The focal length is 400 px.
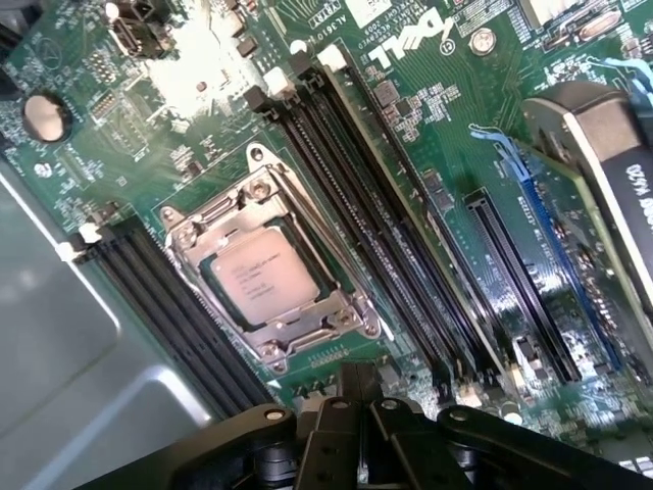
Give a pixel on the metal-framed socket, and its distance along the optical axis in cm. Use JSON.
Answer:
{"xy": [195, 240], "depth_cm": 18.6}

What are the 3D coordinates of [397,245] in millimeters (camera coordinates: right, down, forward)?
(30, -2, 166)

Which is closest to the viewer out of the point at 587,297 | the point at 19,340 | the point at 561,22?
the point at 561,22

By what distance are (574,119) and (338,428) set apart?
8.3 centimetres

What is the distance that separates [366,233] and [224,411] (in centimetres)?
14.0

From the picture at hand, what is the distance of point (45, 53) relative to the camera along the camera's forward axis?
175mm

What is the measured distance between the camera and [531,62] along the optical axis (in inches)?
5.30

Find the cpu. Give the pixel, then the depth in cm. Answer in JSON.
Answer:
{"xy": [266, 281], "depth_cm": 18.3}

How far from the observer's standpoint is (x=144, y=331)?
8.83 inches

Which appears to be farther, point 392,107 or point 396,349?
point 396,349

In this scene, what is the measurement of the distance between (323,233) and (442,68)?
0.077 meters

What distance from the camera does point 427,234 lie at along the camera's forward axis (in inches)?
6.36

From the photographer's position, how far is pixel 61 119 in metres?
0.180

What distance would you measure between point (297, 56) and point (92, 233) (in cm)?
12.3

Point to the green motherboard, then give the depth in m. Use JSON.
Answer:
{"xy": [429, 113], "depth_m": 0.148}

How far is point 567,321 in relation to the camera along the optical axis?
0.166 m

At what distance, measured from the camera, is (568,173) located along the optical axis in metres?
0.084

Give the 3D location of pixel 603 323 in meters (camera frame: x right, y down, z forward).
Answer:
(0.098, 0.026, 0.141)

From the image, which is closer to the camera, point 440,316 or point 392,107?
point 392,107

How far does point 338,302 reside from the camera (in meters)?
0.180
